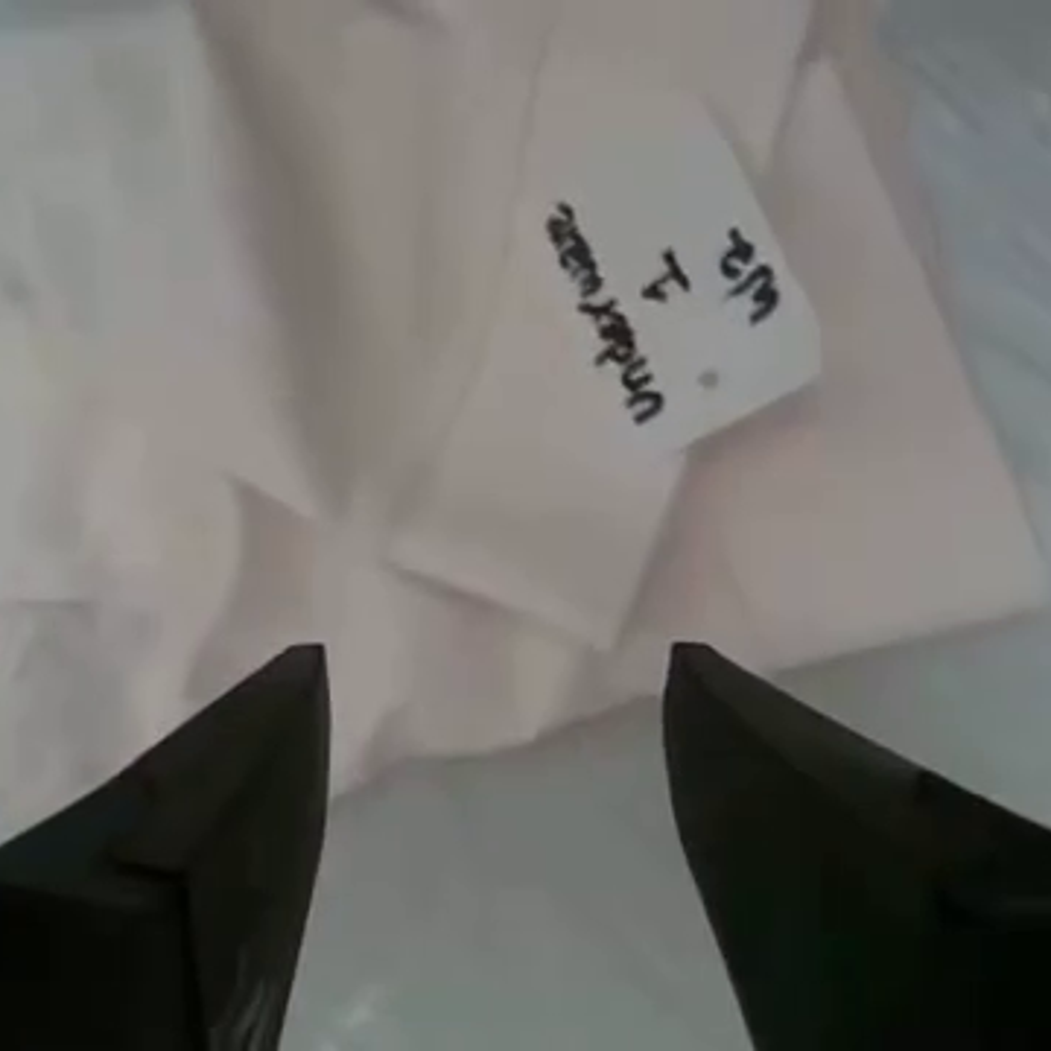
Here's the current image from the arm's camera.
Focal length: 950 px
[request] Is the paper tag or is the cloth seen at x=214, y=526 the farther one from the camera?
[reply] the cloth
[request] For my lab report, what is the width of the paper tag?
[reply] about 3.9 centimeters
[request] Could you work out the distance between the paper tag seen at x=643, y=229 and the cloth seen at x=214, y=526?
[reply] about 9.9 centimeters
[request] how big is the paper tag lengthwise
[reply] about 6.9 centimeters
